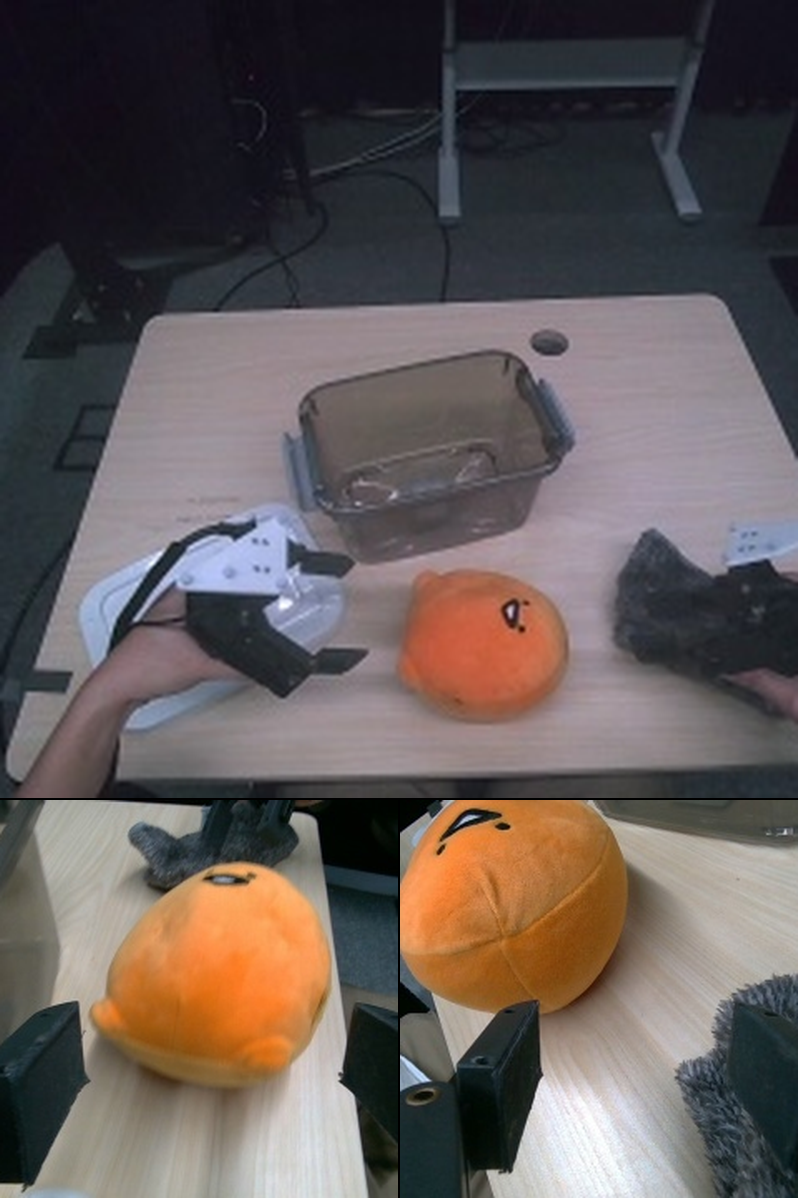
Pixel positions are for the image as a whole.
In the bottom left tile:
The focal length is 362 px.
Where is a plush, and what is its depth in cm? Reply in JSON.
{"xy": [221, 969], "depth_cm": 17.1}
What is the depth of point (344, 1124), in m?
0.217
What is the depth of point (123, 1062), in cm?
24.5
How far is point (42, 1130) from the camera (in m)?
0.075
